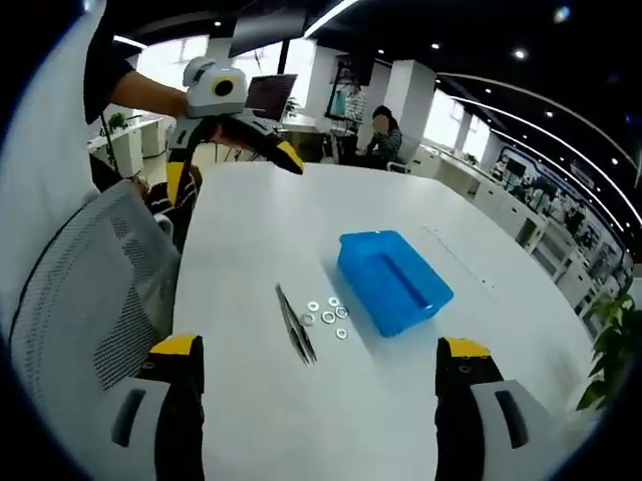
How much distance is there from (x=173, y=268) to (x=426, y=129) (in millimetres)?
5439

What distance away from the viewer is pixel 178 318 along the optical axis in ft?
0.69

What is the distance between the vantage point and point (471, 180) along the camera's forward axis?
2.65 m

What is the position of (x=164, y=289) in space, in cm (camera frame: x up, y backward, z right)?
(-6.6, -24.7, -23.7)

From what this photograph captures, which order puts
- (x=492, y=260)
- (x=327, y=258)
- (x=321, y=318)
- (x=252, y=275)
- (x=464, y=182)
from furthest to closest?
(x=464, y=182) > (x=492, y=260) > (x=327, y=258) > (x=252, y=275) > (x=321, y=318)

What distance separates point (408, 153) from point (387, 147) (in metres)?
0.44

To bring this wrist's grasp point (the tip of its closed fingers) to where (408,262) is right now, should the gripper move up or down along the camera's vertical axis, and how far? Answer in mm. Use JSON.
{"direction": "up", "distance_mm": 32}

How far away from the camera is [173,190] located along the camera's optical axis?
0.17 meters

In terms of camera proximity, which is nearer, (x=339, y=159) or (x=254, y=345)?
(x=254, y=345)

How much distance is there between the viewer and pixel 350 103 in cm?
171.7

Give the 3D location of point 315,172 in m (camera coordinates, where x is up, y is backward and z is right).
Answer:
(0.250, -0.705, -0.025)

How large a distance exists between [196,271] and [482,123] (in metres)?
7.14

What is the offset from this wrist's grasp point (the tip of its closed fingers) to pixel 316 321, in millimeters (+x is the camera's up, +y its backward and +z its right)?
(-35, -132, -12)

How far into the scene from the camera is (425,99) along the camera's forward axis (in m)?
3.29

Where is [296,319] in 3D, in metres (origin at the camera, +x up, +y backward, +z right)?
(-0.093, -0.254, -0.033)

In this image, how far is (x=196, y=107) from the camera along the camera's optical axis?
0.559 feet

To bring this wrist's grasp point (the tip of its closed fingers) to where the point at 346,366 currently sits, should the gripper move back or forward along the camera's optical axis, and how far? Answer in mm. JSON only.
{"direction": "forward", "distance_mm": 87}

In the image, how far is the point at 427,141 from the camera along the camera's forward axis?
168.46 inches

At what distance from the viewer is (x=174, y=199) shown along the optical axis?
175 millimetres

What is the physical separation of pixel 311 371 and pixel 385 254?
0.845 ft

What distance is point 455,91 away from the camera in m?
3.45

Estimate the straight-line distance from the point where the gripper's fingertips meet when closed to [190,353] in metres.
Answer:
0.08

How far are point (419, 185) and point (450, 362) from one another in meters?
0.95

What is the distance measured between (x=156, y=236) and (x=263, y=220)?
21.3 centimetres

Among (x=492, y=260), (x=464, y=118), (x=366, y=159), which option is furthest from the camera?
(x=464, y=118)

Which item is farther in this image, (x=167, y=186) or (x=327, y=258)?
(x=167, y=186)

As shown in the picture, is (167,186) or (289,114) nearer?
(167,186)
